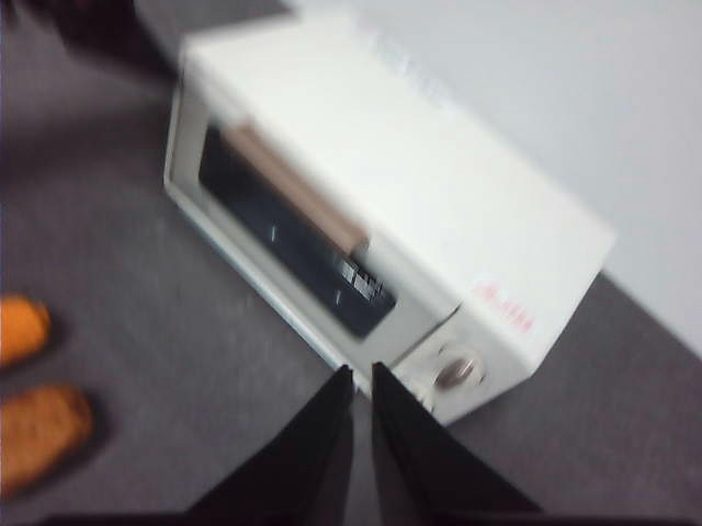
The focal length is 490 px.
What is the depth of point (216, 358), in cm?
45.8
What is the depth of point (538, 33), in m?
0.650
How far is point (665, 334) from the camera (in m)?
0.742
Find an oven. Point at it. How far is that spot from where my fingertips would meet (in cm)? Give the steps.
Where the fingertips would meet: at (363, 380), depth ≈ 12.3 cm
Oven: at (439, 197), depth ≈ 38.9 cm
Ahead = object depth − fingertip depth = 38.9 − 12.3 = 26.6 cm
Right of the fingertips ≈ 6.2 cm
Down from the fingertips ≈ -8.0 cm
Straight-line distance = √(ahead² + right² + down²) = √(26.6² + 6.2² + (-8.0)²) = 28.5 cm
